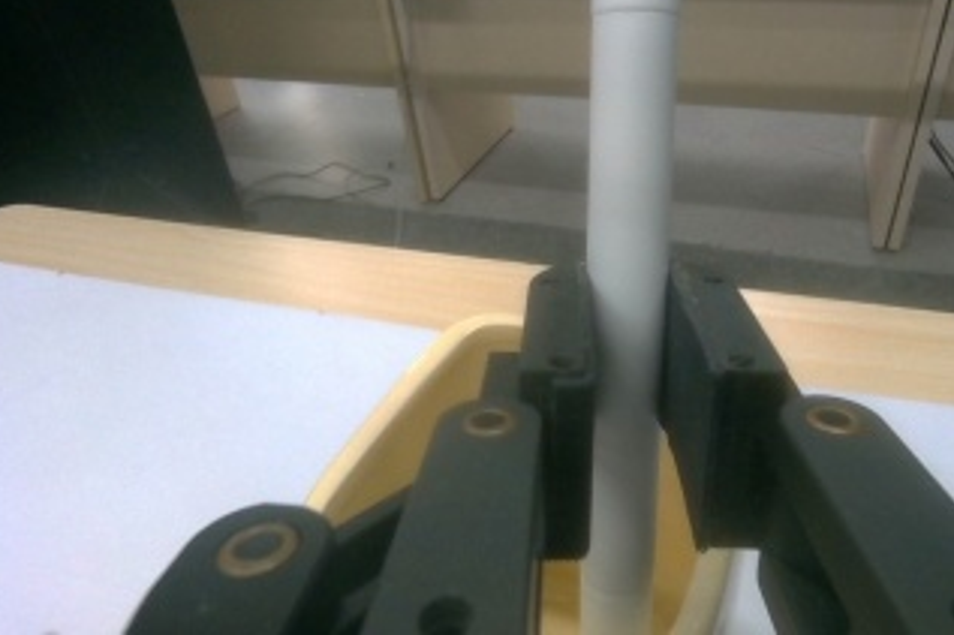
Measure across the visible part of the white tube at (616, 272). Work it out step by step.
Physical size ≈ 1.1 cm
Edges: (590, 272), (665, 274)
Apparent size = √((665 − 590)² + (274 − 272)²) = 75 px
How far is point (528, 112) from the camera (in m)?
2.279
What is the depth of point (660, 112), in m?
0.090
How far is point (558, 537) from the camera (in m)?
0.078
